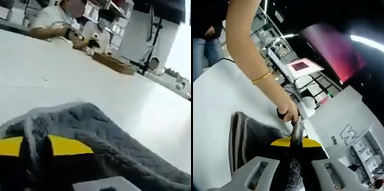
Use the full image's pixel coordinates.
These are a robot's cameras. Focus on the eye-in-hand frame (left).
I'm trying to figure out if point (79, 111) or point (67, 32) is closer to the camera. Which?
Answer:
point (79, 111)
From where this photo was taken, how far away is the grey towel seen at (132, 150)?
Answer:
19.9 cm
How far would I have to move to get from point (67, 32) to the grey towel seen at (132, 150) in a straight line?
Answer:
129.1 cm
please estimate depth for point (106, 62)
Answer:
121.9 cm
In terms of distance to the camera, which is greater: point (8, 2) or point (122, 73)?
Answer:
point (8, 2)
